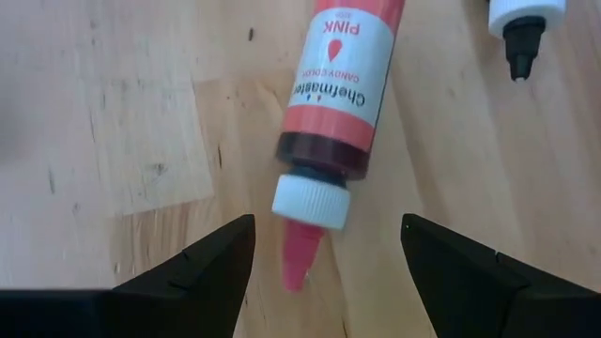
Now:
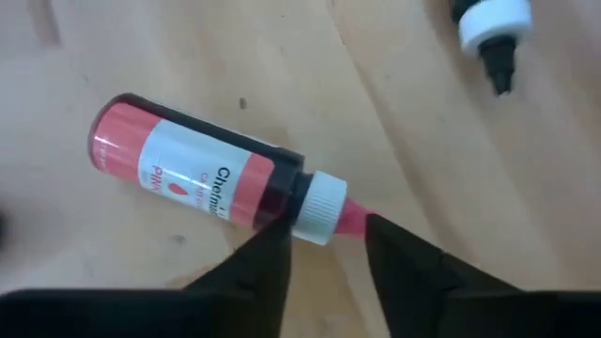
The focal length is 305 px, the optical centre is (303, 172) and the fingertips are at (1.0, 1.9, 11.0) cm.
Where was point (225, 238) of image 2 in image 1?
[210, 175]
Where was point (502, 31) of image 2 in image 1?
[534, 12]
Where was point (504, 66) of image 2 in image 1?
[528, 49]
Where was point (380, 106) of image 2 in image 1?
[395, 68]
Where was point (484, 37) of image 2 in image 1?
[514, 15]
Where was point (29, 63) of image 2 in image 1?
out of view
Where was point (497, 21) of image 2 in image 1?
[531, 1]
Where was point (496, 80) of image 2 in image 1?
[514, 63]
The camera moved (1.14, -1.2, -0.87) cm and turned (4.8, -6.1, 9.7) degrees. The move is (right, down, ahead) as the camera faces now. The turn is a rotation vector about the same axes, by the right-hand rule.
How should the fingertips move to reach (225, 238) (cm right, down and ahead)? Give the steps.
Same point in image 1: (210, 175)
Lens distortion: small
With the camera's turn undone = (210, 175) rotated by (-4.8, 6.1, -9.7) degrees = (248, 213)
Shift in y = 213 - 238 = -25 px
Pixels from centre = 213 - 172 = 41 px
Depth = (focal length * move down - pixels from centre * move ahead) / shift = (305 * (-1.2) - 41 * (-0.87)) / (-25) = (-366 - (-35.67)) / (-25) = -330.33 / (-25) = 13.2 cm
Right of the camera = (x - centre x) * depth / focal length = (225 - 303) * 13.2 / 305 = -3.4 cm
Down from the camera = (y - centre y) * depth / focal length = (238 - 172) * 13.2 / 305 = 2.9 cm
From the fingertips = (right, down, depth) - fingertips = (-3.4, 2.9, 13.2) - (1.0, 1.9, 11.0) = (-4.4, 1.0, 2.2) cm
Would the fingertips close on that exact spot? no
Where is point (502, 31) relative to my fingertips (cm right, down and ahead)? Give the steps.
Same point in image 1: (534, 12)
Lens distortion: small
With the camera's turn undone = (534, 12) rotated by (-4.8, 6.1, -9.7) degrees = (546, -9)
Shift in x = 546 - 502 = 44 px
Pixels from centre = 546 - 303 = 243 px
Depth = (focal length * move right - pixels from centre * move ahead) / shift = (305 * 1.14 - 243 * (-0.87)) / 44 = (347.7 - (-211.41)) / 44 = 559.11 / 44 = 12.7 cm
Right of the camera = (x - centre x) * depth / focal length = (502 - 303) * 12.7 / 305 = 8.3 cm
Down from the camera = (y - centre y) * depth / focal length = (31 - 172) * 12.7 / 305 = -5.9 cm
From the fingertips = (right, down, depth) - fingertips = (8.3, -5.9, 12.7) - (1.0, 1.9, 11.0) = (7.3, -7.8, 1.7) cm
Would the fingertips close on that exact spot? no
